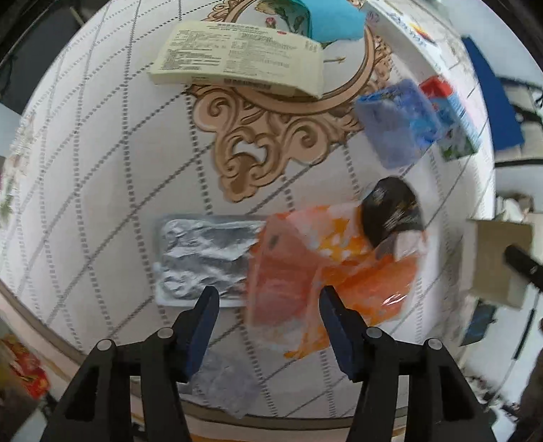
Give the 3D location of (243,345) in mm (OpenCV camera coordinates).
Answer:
(-30, 134, 209)

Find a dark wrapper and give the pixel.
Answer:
(391,211)

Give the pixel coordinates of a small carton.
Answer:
[452, 122]

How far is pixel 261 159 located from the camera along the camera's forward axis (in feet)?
0.713

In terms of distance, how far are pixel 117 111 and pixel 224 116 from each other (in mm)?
139

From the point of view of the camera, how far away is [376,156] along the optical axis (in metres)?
0.242

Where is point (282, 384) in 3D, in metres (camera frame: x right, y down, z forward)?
(0.014, 0.197, 0.213)

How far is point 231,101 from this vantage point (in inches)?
8.42

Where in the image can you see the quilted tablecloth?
(98, 175)

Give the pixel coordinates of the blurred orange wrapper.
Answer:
(301, 268)

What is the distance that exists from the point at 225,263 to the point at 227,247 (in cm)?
1.6

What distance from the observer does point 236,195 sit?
0.213 meters

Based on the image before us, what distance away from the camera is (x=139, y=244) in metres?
0.197

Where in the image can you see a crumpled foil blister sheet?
(202, 258)

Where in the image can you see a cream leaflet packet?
(237, 57)

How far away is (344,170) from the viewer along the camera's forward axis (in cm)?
23.4

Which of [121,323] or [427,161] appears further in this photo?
[427,161]

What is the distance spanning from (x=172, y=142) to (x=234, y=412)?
1.093 feet

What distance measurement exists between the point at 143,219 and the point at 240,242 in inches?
4.14

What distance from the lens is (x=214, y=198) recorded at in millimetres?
211

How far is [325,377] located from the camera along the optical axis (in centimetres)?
22.2
